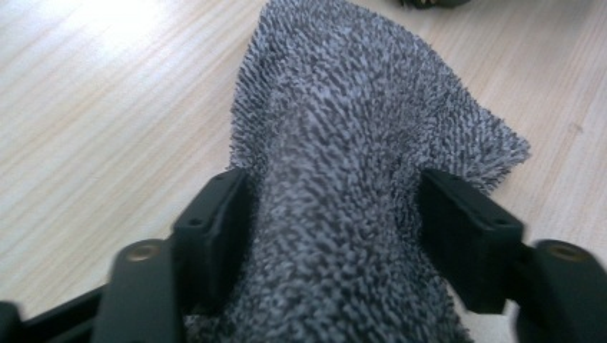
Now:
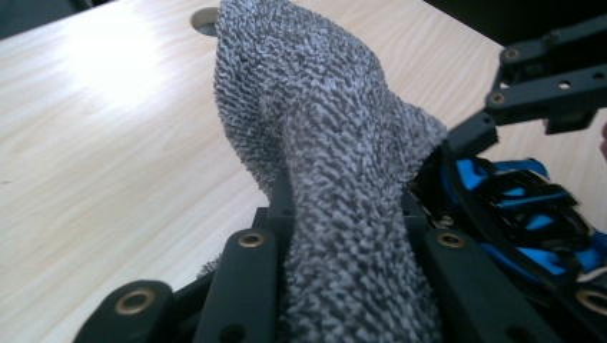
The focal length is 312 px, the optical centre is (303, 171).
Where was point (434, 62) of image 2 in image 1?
out of view
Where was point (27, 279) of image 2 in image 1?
out of view
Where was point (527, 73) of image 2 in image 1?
moved
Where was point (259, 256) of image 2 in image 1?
on the gripper
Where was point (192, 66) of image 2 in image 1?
out of view
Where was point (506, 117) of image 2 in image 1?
moved
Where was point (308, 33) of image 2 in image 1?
moved
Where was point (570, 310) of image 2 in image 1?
on the gripper
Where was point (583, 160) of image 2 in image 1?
out of view
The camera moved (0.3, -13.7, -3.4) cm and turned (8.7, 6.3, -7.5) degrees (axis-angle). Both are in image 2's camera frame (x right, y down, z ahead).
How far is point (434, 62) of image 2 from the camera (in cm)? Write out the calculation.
In image 1: out of view, so can't triangulate
Depth ≈ 35.4 cm
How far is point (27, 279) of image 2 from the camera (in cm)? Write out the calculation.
In image 1: out of view, so can't triangulate
Depth ≈ 17.8 cm
